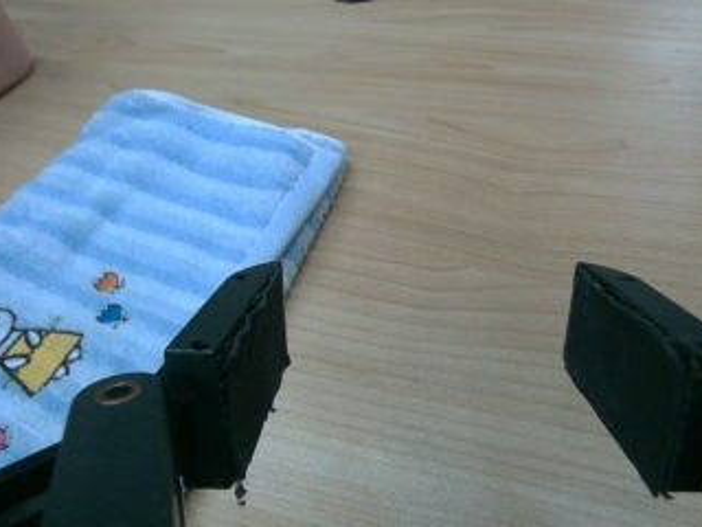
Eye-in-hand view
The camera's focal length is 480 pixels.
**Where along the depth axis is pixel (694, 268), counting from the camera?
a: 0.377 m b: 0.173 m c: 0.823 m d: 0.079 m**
b: 0.173 m

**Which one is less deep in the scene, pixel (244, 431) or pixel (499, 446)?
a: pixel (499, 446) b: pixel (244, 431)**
b: pixel (244, 431)

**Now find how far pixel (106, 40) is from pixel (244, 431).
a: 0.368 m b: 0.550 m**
a: 0.368 m

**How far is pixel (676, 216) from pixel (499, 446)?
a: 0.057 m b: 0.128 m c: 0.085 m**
b: 0.128 m

